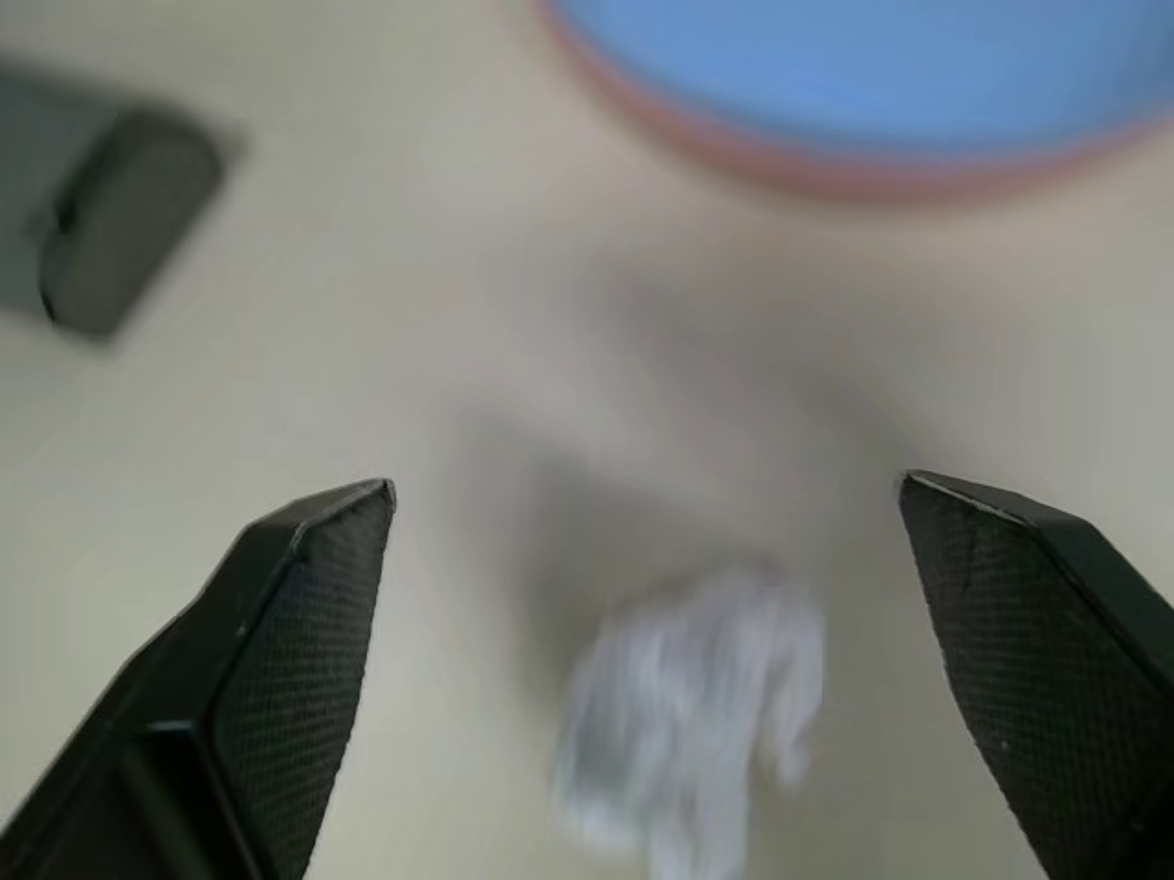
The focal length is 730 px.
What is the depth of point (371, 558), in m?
0.09
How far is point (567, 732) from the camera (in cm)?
13.7
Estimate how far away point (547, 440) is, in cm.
16.5
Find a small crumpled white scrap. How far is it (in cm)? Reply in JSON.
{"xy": [696, 723], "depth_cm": 12.9}
